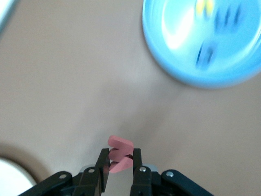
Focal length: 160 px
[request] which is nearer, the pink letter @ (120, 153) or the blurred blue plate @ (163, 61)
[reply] the pink letter
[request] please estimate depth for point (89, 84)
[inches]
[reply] 10 inches
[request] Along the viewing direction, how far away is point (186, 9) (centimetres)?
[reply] 23 centimetres
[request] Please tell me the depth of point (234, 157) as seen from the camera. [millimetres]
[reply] 249 millimetres
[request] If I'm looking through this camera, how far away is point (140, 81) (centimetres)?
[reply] 25 centimetres
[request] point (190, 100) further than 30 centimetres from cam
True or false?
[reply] false
